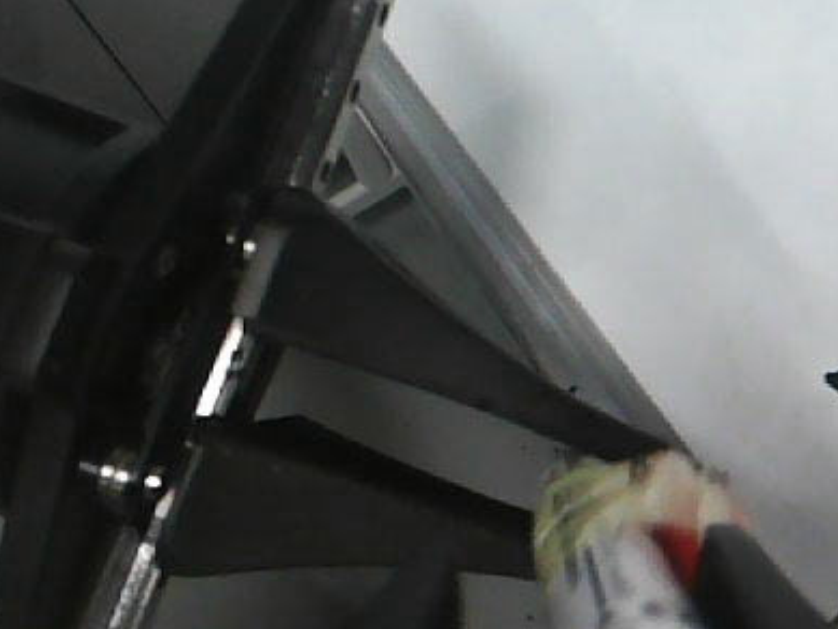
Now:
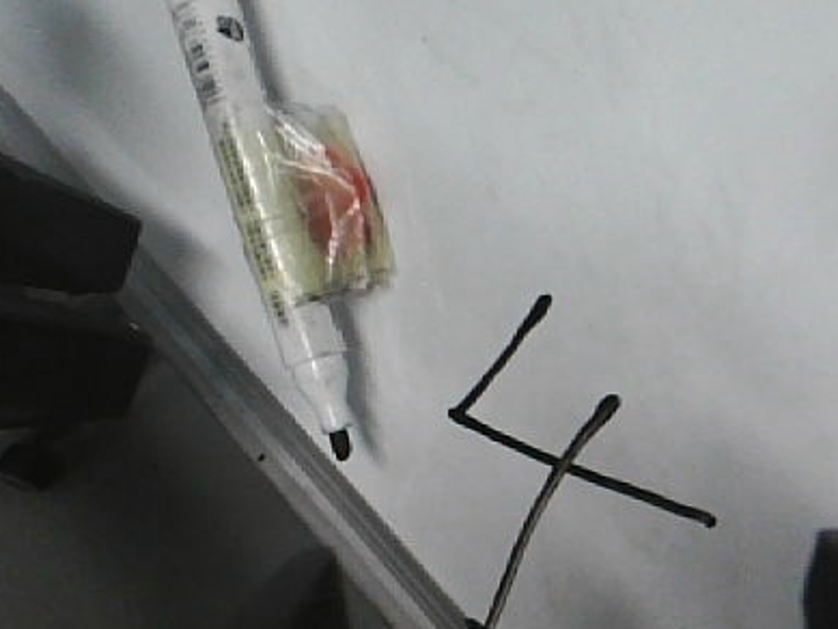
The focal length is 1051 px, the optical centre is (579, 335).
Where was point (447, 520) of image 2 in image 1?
[801, 498]
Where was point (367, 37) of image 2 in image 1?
out of view
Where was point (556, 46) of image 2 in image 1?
out of view
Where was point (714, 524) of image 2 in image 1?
out of view
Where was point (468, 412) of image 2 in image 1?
out of view
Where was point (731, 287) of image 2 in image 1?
out of view
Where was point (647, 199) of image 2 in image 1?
out of view
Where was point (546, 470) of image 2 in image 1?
out of view
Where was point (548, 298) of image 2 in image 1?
out of view
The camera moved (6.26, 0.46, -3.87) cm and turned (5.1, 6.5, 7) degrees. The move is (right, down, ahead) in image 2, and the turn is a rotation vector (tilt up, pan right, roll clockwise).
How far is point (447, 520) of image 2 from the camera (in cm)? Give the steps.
Same point in image 1: (801, 498)
Lens distortion: small
Corrected for the turn = (801, 498) rotated by (-5.1, -6.5, -7) degrees = (705, 570)
Shift in x = 705 − 447 = 258 px
Pixels from centre = 705 − 579 = 126 px
Depth = (focal length × move right − pixels from centre × move ahead) ÷ shift = (1051 × 6.26 − 126 × (-3.87)) ÷ 258 = (6579.26 − (-487.62)) ÷ 258 = 7066.88 ÷ 258 = 27.4 cm
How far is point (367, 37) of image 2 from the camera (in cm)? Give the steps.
Same point in image 1: out of view, so can't triangulate
Estimated depth ≈ 26.6 cm
